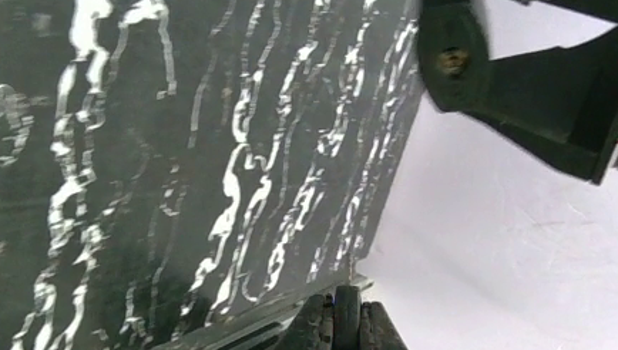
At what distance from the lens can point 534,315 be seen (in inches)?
28.23

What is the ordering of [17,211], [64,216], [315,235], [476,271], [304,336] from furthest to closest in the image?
[476,271] → [315,235] → [64,216] → [17,211] → [304,336]

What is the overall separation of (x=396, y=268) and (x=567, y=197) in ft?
0.75

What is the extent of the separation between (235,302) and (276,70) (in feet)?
0.58

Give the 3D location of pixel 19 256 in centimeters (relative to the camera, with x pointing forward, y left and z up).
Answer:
(26.1, 11.9, -3.4)

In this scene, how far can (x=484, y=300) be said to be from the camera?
2.430ft

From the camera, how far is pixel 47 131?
0.25m

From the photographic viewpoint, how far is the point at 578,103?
0.869 ft

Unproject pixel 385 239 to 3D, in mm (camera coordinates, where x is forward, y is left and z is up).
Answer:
(790, -100, -84)

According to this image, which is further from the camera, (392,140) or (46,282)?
(392,140)

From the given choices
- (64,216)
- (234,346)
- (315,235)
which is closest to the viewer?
(64,216)

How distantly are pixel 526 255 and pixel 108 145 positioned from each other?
56.6 cm

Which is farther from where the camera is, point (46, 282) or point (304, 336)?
point (46, 282)

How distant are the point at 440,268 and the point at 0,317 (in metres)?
0.58

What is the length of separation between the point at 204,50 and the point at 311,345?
24.5 cm

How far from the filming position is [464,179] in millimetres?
746

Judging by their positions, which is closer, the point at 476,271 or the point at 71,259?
the point at 71,259

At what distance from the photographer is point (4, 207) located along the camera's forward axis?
0.25 meters

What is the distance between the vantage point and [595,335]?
0.69m

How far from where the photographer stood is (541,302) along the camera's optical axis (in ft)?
2.34

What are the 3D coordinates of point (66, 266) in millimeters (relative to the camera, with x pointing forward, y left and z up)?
(287, 111, -43)

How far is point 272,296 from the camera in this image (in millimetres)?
529

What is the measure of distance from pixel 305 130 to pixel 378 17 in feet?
0.41
